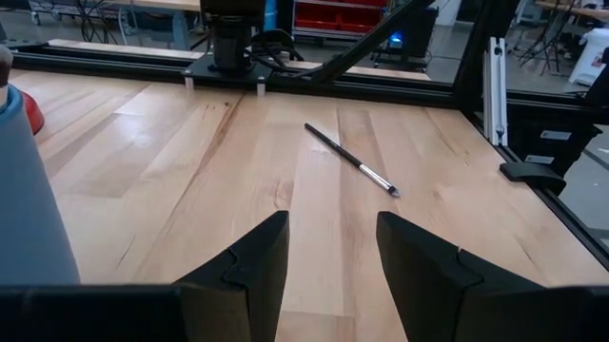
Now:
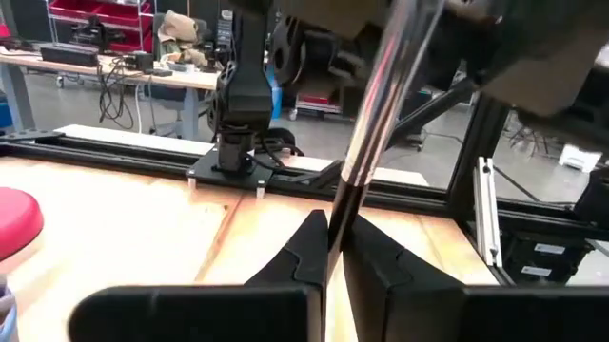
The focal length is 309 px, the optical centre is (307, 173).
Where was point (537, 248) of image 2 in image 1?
[542, 135]
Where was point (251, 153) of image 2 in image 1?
[249, 49]
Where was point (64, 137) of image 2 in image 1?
[48, 46]
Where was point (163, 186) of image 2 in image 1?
[159, 88]
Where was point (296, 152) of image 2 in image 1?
[295, 57]
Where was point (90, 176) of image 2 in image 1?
[83, 81]
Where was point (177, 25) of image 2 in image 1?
out of view
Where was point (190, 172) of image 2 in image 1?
[186, 71]
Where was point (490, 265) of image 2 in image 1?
[496, 145]
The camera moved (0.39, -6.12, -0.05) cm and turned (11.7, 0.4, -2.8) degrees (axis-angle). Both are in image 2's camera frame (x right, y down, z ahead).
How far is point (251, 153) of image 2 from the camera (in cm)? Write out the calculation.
In image 1: (249, 49)
Lens distortion: small
Corrected for the turn = (249, 49) rotated by (-11.7, -0.4, 2.8) degrees = (254, 115)
Disparity in y = 115 - 153 = -38 px
Pixels from centre = 115 - 173 = -58 px
Depth = (focal length * move down - pixels from centre * move ahead) / disparity = (309 * (-6.12) - (-58) * (-0.05)) / (-38) = (-1891.08 - 2.9) / (-38) = -1893.98 / (-38) = 49.8 cm
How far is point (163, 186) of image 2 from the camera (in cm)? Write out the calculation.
In image 1: (159, 88)
Lens distortion: small
Corrected for the turn = (159, 88) rotated by (-11.7, -0.4, 2.8) degrees = (164, 146)
Disparity in y = 146 - 186 = -40 px
Pixels from centre = 146 - 173 = -27 px
Depth = (focal length * move down - pixels from centre * move ahead) / disparity = (309 * (-6.12) - (-27) * (-0.05)) / (-40) = (-1891.08 - 1.35) / (-40) = -1892.43 / (-40) = 47.3 cm
